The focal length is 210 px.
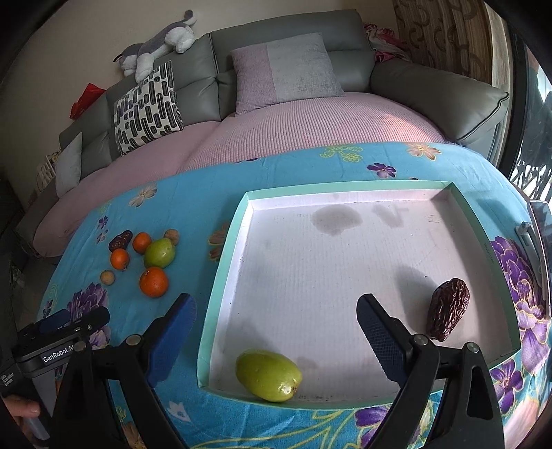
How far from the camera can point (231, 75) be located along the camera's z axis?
0.754m

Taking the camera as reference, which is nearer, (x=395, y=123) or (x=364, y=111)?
(x=395, y=123)

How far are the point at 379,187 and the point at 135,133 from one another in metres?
1.007

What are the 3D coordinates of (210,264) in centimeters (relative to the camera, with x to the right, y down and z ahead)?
(-8.0, 3.3, 25.2)

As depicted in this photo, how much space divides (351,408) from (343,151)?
1.249 ft

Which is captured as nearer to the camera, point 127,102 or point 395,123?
point 395,123

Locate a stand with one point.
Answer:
[529, 244]

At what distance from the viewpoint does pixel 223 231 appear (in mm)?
286

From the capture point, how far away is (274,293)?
20.3 centimetres

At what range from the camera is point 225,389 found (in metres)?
0.149

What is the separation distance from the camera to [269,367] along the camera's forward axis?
0.127 metres

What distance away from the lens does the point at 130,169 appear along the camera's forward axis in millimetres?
615

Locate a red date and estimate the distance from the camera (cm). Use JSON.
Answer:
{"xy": [447, 313], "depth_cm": 12.1}

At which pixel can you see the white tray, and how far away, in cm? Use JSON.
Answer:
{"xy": [221, 276], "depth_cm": 20.1}

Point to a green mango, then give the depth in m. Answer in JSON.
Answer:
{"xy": [268, 375], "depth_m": 0.123}

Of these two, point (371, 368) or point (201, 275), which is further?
point (201, 275)

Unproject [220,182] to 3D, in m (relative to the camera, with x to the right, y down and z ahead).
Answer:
(-0.100, -0.100, 0.368)

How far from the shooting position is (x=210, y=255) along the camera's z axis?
0.857 feet

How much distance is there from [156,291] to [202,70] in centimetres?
109.6

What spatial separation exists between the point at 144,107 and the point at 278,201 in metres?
0.911

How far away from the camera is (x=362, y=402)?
0.116m
